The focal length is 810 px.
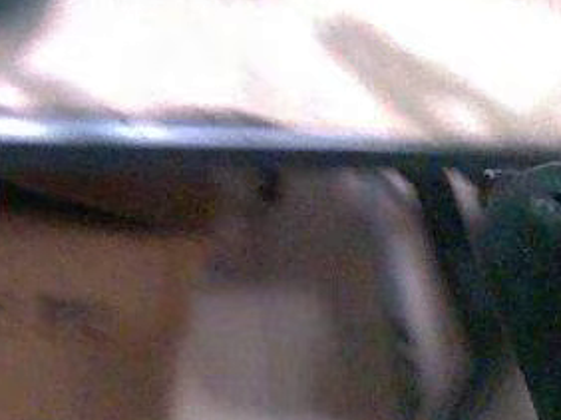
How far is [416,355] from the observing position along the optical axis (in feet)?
3.271

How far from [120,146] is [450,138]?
0.397 feet

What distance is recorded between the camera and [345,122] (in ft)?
1.000

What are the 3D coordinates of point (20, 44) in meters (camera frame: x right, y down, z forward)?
(-0.100, -0.063, 0.300)

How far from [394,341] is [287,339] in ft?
0.417

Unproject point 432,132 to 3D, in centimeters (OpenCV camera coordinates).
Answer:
(5.5, -2.9, 31.0)

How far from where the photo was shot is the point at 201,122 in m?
0.291

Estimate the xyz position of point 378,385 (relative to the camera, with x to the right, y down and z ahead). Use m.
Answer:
(0.107, 0.195, 0.967)

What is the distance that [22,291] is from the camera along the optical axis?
547 millimetres

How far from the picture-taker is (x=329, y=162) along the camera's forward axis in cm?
30.4

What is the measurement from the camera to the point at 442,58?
0.342 meters

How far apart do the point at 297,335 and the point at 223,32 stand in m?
0.691

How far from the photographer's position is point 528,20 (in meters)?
0.373

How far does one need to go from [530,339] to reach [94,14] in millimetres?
264

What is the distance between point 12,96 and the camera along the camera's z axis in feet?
0.921

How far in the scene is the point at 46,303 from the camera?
0.558 m
